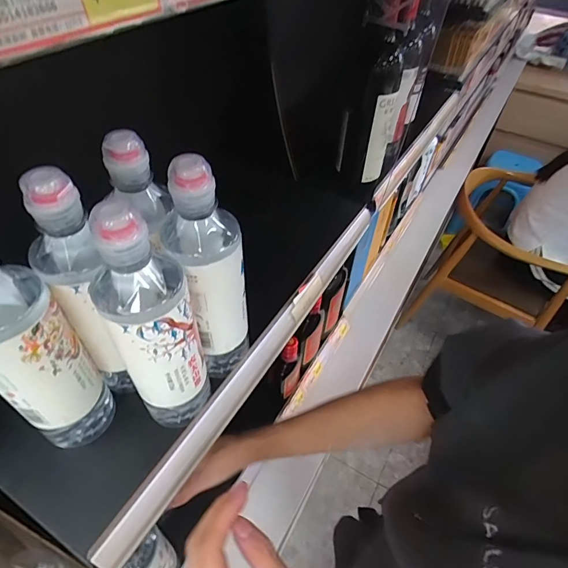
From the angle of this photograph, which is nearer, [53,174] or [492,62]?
[53,174]

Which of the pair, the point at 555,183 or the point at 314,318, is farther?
the point at 555,183

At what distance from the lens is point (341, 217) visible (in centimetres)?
66.7

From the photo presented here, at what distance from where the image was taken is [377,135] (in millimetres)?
580

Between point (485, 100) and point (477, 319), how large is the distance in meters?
1.184

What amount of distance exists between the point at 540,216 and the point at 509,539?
56.06 inches

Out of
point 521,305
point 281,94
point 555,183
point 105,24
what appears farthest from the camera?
point 521,305

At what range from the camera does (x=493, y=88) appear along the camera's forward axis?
2052mm

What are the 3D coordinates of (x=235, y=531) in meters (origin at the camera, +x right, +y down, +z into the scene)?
(-0.036, 0.183, 0.286)

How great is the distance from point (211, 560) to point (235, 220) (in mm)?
243

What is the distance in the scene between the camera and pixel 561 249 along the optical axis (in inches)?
56.10

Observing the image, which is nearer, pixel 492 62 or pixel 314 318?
pixel 314 318

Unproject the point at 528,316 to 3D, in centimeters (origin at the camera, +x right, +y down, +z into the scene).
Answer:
(91.3, 12.2, 144.1)

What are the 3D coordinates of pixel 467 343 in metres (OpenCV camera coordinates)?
(0.177, 0.058, 0.374)

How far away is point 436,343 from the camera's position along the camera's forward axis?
1869mm

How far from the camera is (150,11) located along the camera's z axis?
0.423 feet

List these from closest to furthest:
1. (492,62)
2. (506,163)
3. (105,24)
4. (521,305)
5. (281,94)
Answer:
1. (105,24)
2. (281,94)
3. (521,305)
4. (492,62)
5. (506,163)

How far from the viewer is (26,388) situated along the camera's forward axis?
27.3cm

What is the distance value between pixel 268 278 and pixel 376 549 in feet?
1.322

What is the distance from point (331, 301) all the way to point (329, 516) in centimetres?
96.4

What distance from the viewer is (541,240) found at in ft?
4.652

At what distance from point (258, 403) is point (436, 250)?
1.914 metres

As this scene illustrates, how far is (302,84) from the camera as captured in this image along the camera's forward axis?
578 millimetres
